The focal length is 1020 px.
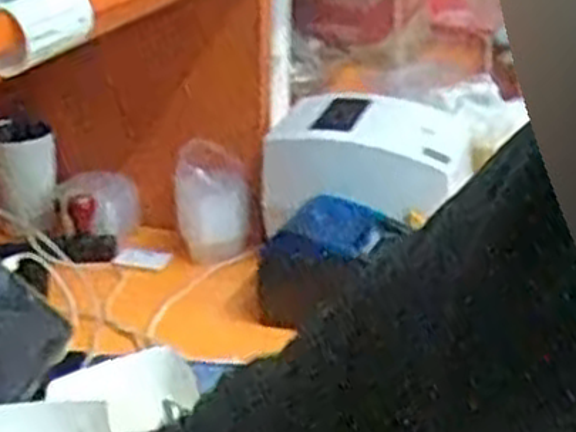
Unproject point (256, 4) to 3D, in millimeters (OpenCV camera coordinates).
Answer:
(-37, -249, 1200)

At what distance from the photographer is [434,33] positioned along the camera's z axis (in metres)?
1.965

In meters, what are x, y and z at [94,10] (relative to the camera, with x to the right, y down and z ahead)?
(-0.137, -0.146, 0.729)

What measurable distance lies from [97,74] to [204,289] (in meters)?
0.290

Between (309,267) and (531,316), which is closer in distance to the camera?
(531,316)

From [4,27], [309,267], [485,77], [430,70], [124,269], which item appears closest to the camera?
[4,27]

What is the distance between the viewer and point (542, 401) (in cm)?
33.5

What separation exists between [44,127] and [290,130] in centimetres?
31.2

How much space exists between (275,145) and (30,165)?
0.332 m

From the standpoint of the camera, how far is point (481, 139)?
3.925 feet

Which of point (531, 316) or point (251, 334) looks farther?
point (251, 334)

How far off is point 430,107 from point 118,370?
0.513m

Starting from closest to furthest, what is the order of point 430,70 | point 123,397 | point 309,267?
point 123,397, point 309,267, point 430,70

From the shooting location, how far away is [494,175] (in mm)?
323

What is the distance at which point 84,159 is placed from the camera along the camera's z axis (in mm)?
1310

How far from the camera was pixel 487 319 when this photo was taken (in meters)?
0.336

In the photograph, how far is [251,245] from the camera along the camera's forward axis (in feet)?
3.848

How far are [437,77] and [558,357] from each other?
161.3 cm

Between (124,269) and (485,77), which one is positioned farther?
(485,77)

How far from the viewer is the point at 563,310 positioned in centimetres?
33.3

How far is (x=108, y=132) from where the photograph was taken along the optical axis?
4.288 ft

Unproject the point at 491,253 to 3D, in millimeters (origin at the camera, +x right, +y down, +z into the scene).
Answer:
(67, 12, 332)

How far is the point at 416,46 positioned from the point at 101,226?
903 millimetres
